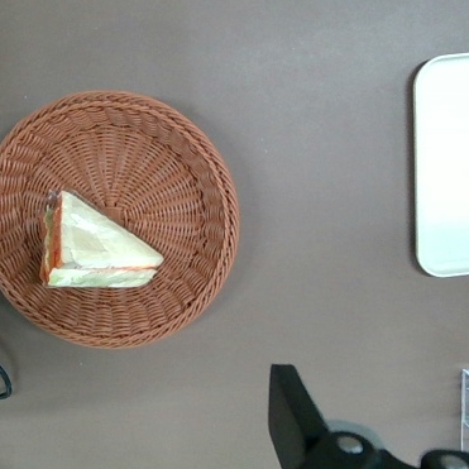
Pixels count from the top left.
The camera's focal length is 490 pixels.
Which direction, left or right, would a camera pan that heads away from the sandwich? right
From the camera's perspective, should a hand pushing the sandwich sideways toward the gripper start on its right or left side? left
